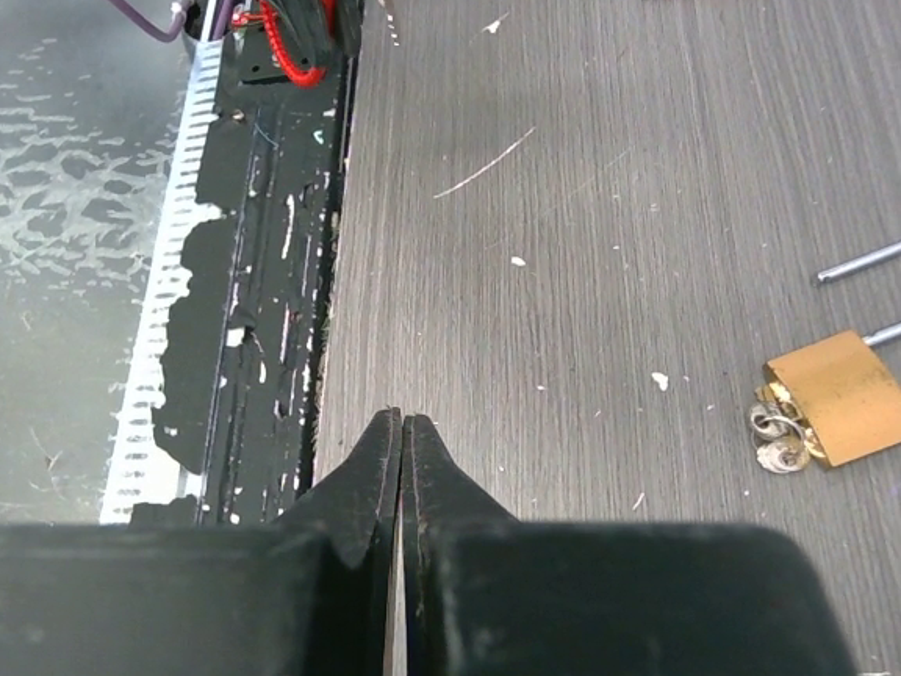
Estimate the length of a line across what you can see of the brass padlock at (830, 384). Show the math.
Real size ≈ 5.6 cm
Opposite edges: (815, 344), (858, 457)
Apparent size = √((858 − 815)² + (457 − 344)²) = 121 px
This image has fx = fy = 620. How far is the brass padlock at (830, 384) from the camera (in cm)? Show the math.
Depth = focal length × real size ÷ apparent size = 620 × 5.6 ÷ 121 = 28.7 cm
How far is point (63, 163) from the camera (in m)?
0.485
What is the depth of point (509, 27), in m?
0.431
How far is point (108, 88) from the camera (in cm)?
50.3
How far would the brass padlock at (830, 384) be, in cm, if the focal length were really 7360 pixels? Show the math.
Depth = focal length × real size ÷ apparent size = 7360 × 5.6 ÷ 121 = 340.6 cm
